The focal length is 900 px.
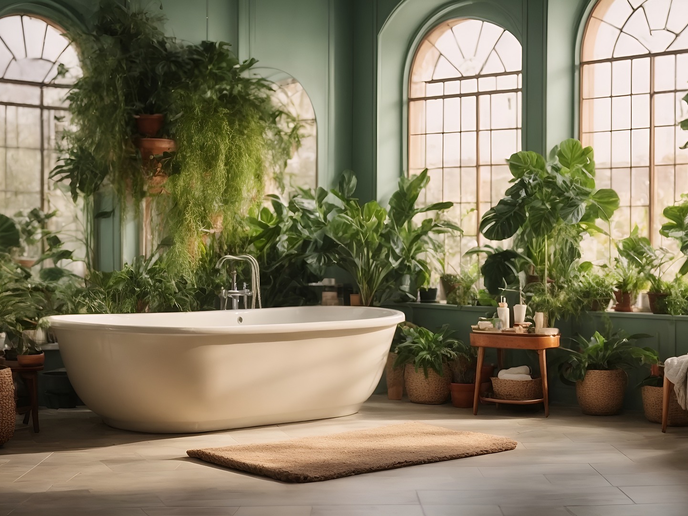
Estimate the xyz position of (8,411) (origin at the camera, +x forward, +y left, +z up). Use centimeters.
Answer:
(457, 167, -76)

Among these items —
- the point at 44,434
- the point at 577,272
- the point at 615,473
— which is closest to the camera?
the point at 615,473

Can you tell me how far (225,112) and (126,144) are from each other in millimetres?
645

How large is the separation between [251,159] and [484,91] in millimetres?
1973

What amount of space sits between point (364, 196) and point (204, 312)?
1.93 metres

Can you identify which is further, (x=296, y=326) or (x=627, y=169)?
(x=627, y=169)

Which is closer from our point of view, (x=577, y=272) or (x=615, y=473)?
(x=615, y=473)

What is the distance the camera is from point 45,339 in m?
5.64

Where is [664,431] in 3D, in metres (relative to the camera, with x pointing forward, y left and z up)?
(4.89, -1.77, -0.95)

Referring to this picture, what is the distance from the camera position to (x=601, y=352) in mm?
5455

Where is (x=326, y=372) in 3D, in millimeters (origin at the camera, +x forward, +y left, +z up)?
(5161, 100, -659)

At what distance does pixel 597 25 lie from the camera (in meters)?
6.23

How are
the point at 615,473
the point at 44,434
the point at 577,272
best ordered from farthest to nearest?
the point at 577,272 > the point at 44,434 > the point at 615,473

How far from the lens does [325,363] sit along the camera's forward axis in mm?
5142

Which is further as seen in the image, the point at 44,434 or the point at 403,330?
the point at 403,330

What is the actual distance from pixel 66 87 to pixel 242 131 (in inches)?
44.9

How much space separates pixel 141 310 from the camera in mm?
5730

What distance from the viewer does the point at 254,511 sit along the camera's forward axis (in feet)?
11.0

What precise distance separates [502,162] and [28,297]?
342 cm

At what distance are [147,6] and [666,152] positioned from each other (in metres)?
3.55

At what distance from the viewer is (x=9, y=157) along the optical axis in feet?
18.7

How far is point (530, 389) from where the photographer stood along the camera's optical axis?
5527 mm

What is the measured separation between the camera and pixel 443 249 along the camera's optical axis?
6662 millimetres
